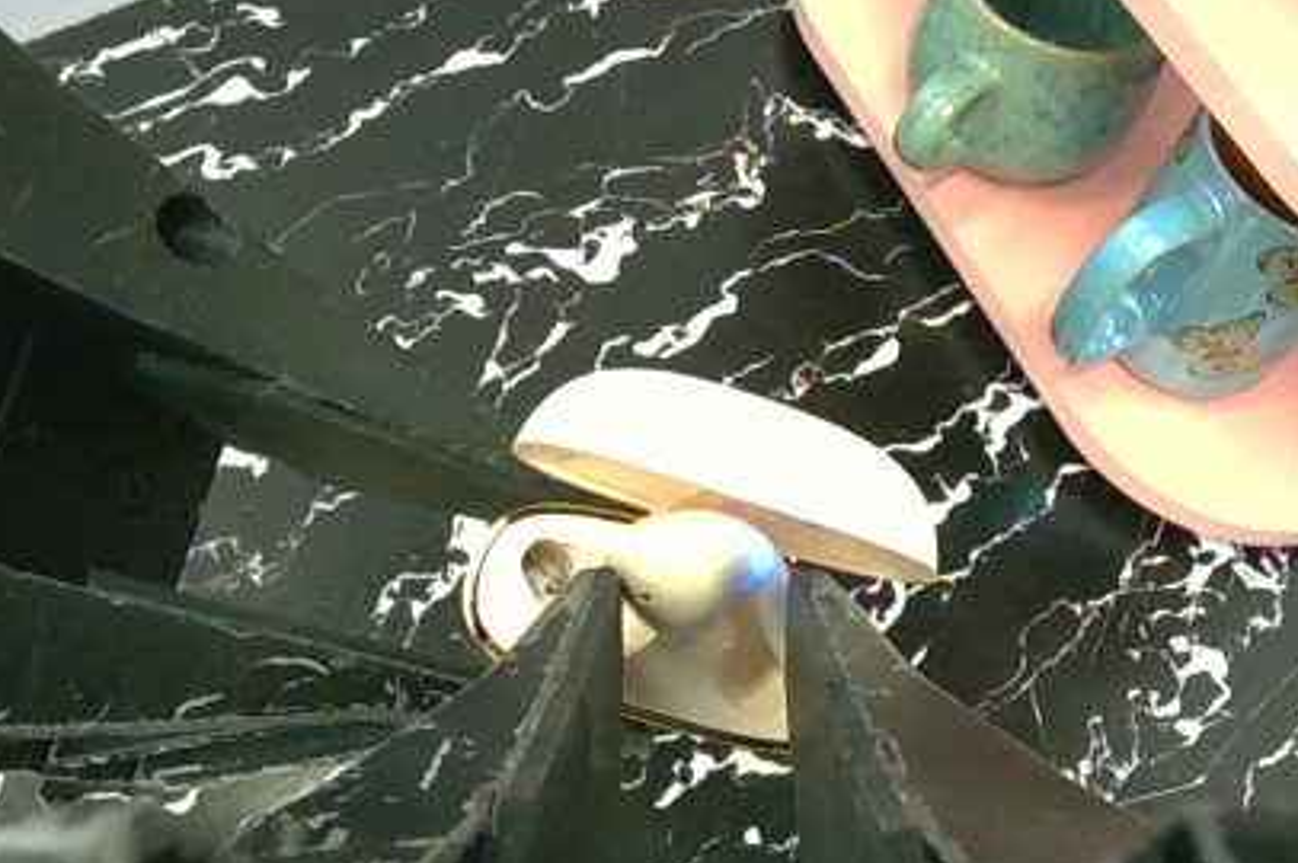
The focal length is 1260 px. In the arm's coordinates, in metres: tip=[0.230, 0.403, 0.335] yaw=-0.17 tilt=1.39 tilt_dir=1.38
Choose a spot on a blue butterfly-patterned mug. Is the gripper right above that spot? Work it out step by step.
Blue butterfly-patterned mug: at (1213, 279)
Spot straight below the gripper: (694, 598)
Gap right in the picture ≈ 0.202 m
Gap up in the picture ≈ 0.212 m
Picture right, in the arm's axes = (cos(yaw), sin(yaw)) = (cos(-0.17), sin(-0.17)) = (0.986, -0.169)
Picture up, in the arm's axes = (-sin(yaw), cos(yaw)) = (0.169, 0.986)
Move = gap right × picture right + gap up × picture up = 0.202 × (0.986, -0.169) + 0.212 × (0.169, 0.986) = (0.235, 0.175) m
Target = tip + move = (0.230, 0.403) + (0.235, 0.175) = (0.465, 0.578) m
Length of the move = √(0.235² + 0.175²) = 0.293 m
Lined up (within 0.02 m)? 0.293 ≥ 0.02, so no
